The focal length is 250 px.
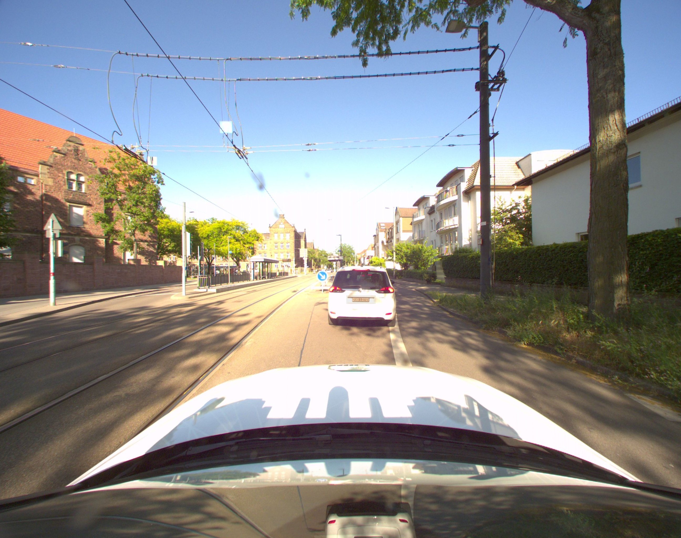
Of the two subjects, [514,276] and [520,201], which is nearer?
[514,276]

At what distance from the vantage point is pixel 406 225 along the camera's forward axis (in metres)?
49.7

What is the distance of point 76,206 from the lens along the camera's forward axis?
3073 cm

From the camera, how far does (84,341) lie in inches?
230

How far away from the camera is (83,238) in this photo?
31.0m

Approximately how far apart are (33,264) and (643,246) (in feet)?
92.4

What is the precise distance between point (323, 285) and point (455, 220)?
15983 mm

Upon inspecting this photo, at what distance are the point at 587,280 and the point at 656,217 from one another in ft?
33.5

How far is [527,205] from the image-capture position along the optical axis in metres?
19.3

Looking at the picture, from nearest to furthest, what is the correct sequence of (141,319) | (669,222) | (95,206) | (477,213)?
1. (141,319)
2. (669,222)
3. (477,213)
4. (95,206)

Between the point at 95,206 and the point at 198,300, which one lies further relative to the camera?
the point at 95,206

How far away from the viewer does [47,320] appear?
341 inches

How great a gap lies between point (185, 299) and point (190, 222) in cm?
5287

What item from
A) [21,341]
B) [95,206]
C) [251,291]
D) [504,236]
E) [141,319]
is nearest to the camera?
[21,341]

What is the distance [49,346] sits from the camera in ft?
18.1

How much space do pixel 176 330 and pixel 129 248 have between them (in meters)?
34.0

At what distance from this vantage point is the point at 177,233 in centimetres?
5556

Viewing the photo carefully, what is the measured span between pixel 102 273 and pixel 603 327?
2931cm

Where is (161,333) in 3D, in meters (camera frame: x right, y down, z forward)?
(-4.59, 1.63, 6.36)

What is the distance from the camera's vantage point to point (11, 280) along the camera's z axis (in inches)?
568

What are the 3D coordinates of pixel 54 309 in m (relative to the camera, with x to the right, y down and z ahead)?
(-12.07, 1.71, 10.58)

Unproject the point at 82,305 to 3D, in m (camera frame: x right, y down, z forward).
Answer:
(-12.54, 1.77, 12.14)

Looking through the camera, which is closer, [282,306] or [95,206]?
[282,306]
